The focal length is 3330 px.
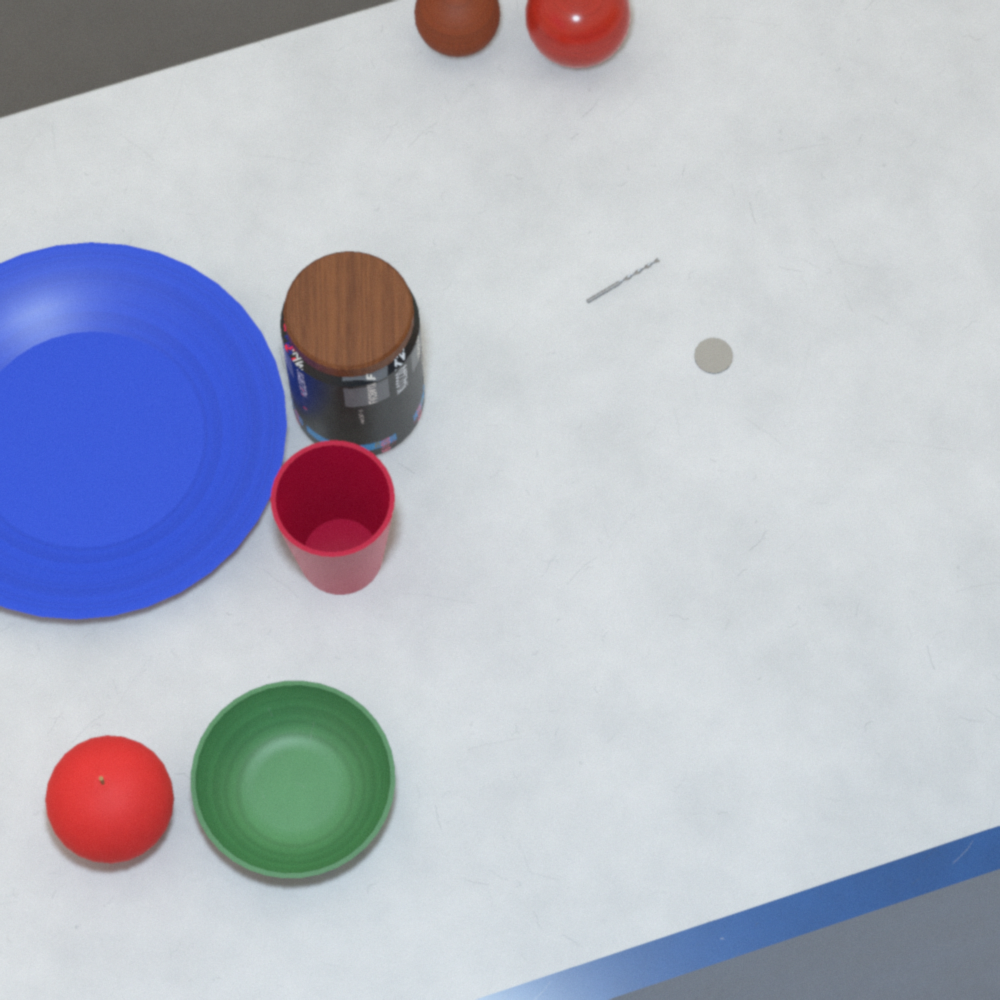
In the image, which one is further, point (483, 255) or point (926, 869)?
point (483, 255)

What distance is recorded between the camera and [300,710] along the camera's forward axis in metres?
2.036

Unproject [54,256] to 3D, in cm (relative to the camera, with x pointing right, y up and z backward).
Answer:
(-28.6, 15.6, -213.7)

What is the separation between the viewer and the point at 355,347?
1.982 meters

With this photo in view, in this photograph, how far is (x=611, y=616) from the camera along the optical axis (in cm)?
207.2

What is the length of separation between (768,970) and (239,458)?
60.8 cm

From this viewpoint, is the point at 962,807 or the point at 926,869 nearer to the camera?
the point at 926,869

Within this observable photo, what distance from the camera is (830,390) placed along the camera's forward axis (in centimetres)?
212.5

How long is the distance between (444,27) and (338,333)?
282 millimetres

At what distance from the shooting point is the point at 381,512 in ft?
6.693

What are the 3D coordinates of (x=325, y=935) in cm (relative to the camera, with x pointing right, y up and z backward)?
(-10.5, -26.2, -200.1)

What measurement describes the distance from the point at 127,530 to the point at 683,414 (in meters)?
0.359

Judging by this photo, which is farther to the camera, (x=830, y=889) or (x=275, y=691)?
(x=275, y=691)

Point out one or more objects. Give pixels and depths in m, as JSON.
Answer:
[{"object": "jar", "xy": [353, 351], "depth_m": 1.981}, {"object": "bowl", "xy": [292, 779], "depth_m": 2.031}]

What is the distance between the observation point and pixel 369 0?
287.9 centimetres

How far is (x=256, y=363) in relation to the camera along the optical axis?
6.929ft

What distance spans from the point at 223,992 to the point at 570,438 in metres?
0.413

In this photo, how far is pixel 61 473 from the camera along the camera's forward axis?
2.103 meters
